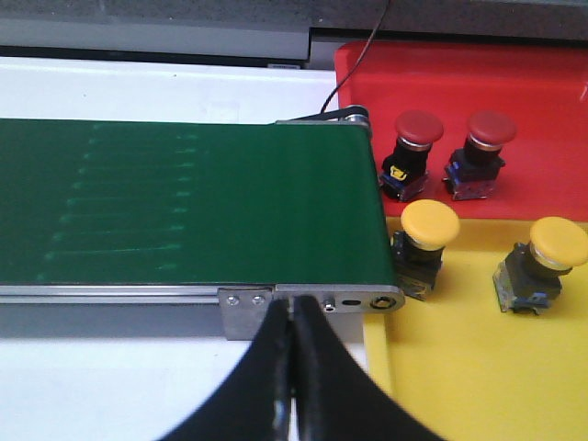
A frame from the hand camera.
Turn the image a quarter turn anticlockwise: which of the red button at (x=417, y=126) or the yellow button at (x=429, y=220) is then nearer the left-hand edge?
the red button
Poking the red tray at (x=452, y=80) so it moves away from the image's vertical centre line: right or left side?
left
